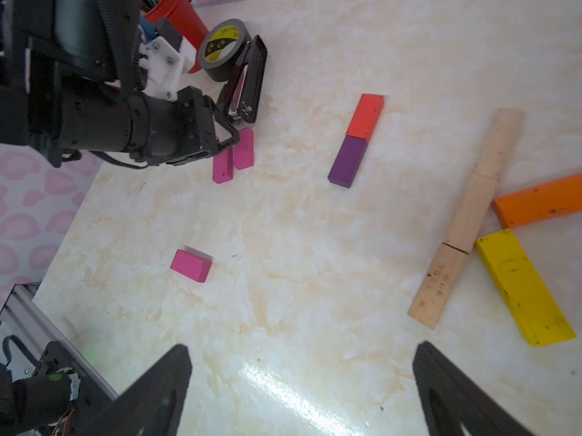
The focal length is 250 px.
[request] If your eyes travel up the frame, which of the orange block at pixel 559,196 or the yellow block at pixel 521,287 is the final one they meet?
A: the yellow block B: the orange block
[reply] B
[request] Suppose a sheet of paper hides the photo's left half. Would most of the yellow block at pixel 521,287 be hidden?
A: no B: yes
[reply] A
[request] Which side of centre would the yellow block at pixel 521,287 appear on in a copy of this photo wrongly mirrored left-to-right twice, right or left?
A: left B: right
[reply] B
